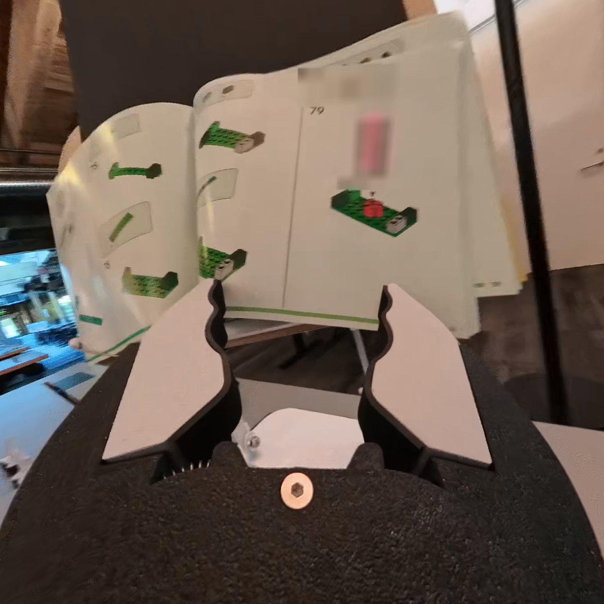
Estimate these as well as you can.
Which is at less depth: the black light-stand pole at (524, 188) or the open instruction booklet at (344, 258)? The open instruction booklet
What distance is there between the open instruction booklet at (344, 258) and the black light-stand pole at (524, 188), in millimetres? About 1161 mm
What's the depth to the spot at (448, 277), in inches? About 5.7 in
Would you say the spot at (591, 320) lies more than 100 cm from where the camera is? Yep
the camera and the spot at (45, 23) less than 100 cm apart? Nope
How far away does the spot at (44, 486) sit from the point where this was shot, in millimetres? About 53 mm
